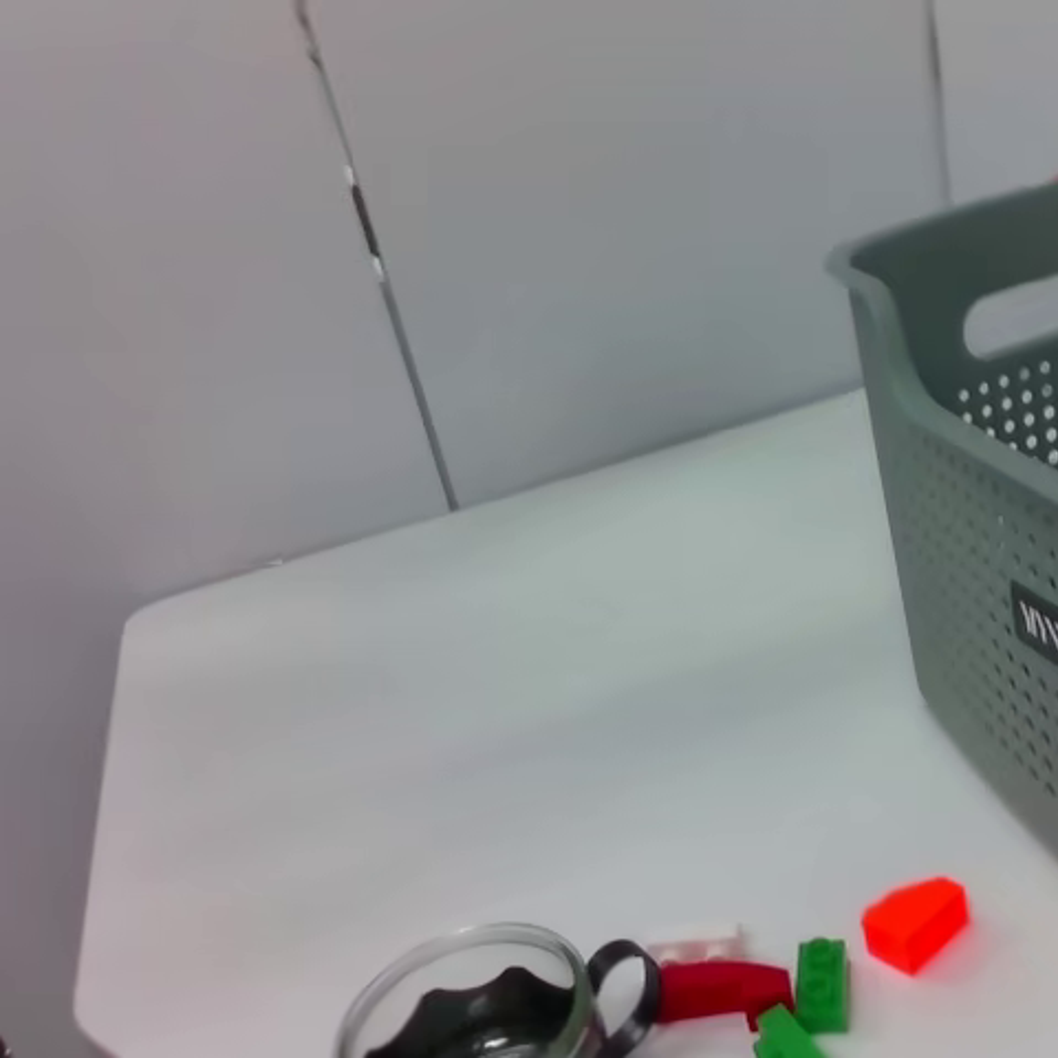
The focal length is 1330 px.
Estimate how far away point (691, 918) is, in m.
0.50
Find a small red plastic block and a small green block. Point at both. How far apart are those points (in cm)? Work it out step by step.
Small red plastic block: pixel (913, 920), depth: about 45.0 cm
Small green block: pixel (821, 986), depth: about 44.0 cm
Gap across the image: about 3.7 cm
Depth gap = 45.0 - 44.0 = 1.0 cm
Total distance = sqrt(gap across the image^2 + depth gap^2) = sqrt(3.7^2 + 1.0^2) = 3.8 cm
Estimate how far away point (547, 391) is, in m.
0.91
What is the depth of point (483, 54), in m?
0.81
